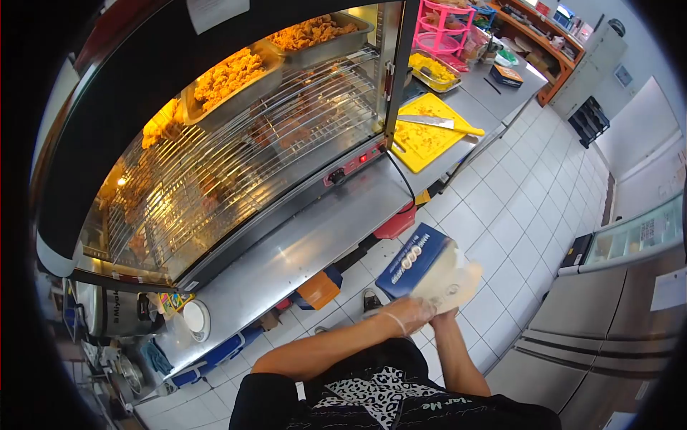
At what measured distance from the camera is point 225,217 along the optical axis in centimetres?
52.2

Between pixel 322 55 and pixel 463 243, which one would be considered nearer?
pixel 322 55

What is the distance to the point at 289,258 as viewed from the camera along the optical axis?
2.052ft

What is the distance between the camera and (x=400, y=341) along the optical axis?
1.673 ft

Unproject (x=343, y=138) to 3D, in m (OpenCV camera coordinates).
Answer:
(-0.071, -0.219, 0.613)

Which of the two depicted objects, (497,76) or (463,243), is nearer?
(497,76)

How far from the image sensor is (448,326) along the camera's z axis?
16.92 inches

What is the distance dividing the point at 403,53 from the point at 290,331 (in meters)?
1.67

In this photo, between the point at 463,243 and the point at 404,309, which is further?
the point at 463,243

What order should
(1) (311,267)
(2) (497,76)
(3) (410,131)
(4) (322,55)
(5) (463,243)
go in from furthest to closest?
(5) (463,243) → (2) (497,76) → (3) (410,131) → (1) (311,267) → (4) (322,55)

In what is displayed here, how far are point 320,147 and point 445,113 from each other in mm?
532

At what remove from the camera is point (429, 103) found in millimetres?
802

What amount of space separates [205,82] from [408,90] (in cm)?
78.4

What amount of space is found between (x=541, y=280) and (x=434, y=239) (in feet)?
5.44

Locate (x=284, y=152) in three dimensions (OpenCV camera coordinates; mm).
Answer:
(-234, -171, 569)

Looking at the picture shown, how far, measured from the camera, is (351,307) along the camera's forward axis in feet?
4.43

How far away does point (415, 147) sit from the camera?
734 mm

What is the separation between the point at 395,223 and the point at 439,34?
1.05 m

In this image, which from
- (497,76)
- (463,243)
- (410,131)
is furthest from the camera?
(463,243)

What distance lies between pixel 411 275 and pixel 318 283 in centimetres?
73.7

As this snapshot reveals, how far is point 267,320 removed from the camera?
3.633 feet

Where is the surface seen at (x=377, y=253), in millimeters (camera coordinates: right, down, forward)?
(68, 272, 1483)

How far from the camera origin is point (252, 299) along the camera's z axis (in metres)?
0.59
